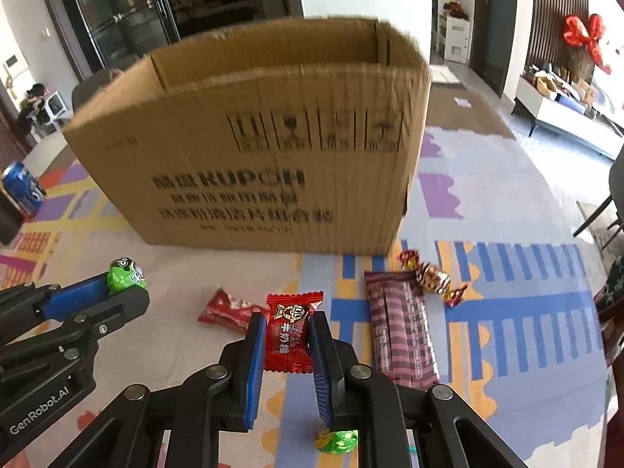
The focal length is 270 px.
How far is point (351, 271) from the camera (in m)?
0.204
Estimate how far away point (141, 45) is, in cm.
115.6
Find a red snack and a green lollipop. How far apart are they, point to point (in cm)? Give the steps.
Red snack: at (287, 328), depth ≈ 11.4 cm
Green lollipop: at (124, 272), depth ≈ 13.3 cm
Offset across the image ≈ 9.3 cm
Depth offset = 13.3 - 11.4 = 1.9 cm
Straight-line distance = √(offset across the image² + depth offset²) = √(9.3² + 1.9²) = 9.5 cm
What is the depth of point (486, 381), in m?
0.137
